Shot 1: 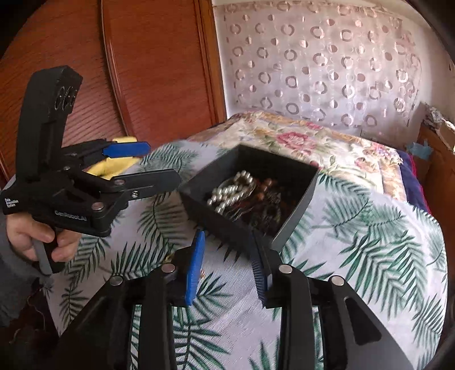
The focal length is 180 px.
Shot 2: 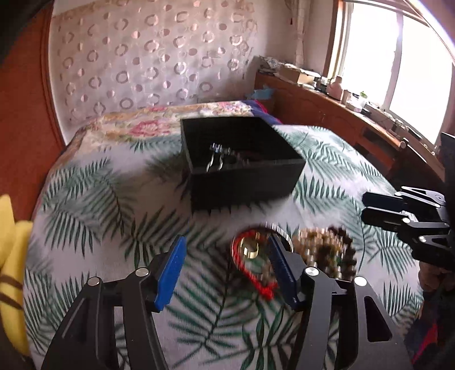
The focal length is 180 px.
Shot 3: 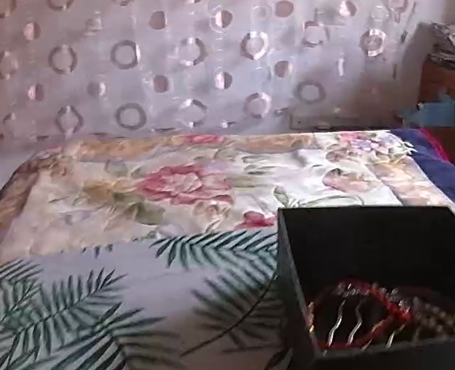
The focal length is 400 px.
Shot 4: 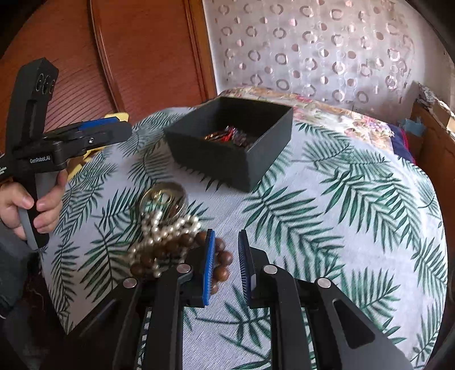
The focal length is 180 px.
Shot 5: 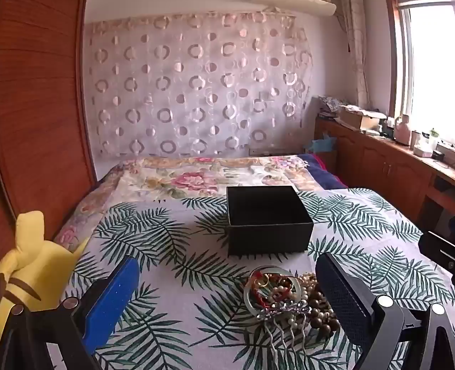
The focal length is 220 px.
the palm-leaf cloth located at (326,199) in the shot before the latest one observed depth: 16.7 centimetres
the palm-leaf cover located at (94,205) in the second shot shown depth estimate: 17.6 centimetres
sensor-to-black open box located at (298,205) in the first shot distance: 15.8 centimetres
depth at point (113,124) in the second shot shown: 92.8 centimetres
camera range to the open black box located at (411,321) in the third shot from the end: 20.3 centimetres
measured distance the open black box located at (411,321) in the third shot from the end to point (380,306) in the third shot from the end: 2.2 centimetres
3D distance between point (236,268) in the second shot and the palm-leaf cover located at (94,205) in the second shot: 18.8 centimetres
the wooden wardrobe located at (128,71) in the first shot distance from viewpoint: 62.4 centimetres
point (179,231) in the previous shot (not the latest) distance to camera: 15.1 centimetres
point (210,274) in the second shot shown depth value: 14.2 centimetres
